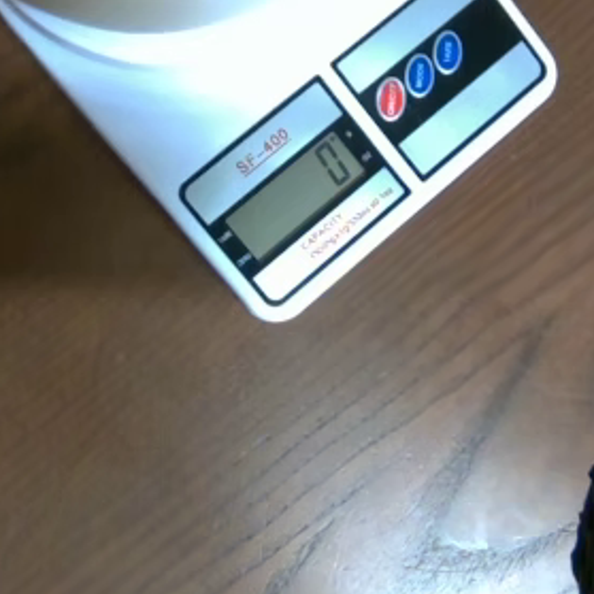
The display located at (324, 169) is how far from the camera? Use cm. Roughly is fine. Number only.

25

Is the display located at (324, 169) more than 0.8 centimeters in width? (Y/N)

Y

Roughly how long would you say the display located at (324, 169) is? Use cm. Roughly is fine. Number only.

5

How far back from the lens is the scale? Use cm. Roughly is fine. Number only.

25

